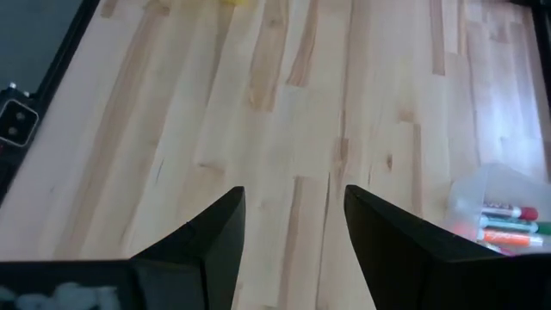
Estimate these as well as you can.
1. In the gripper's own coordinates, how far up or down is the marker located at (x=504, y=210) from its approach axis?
Down by 14.7 cm.
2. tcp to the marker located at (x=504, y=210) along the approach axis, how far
22.6 cm.
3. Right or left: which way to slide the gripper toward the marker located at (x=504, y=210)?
Right.
